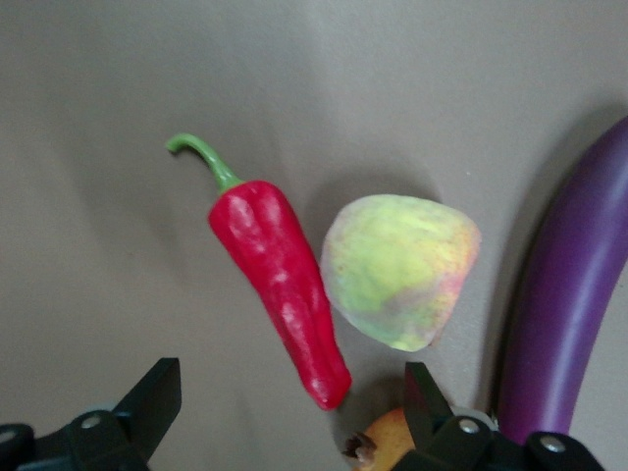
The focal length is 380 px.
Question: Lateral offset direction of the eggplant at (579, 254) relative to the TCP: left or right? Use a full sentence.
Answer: In the photo, the eggplant at (579, 254) is found to the right of the gripper.

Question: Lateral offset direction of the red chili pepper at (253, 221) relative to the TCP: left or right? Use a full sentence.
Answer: In the photo, the red chili pepper at (253, 221) is found to the left of the gripper.

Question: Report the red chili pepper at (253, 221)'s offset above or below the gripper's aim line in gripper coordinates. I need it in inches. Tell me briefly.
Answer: The gripper should go 2.7 in up.

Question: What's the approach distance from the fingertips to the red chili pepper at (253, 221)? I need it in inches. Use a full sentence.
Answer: The along-axis distance from the fingertips to the red chili pepper at (253, 221) works out to 0.9 in.

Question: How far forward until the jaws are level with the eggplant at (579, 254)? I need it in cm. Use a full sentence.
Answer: Along the tool axis, the eggplant at (579, 254) sits beyond the tool tip by 2.4 cm.

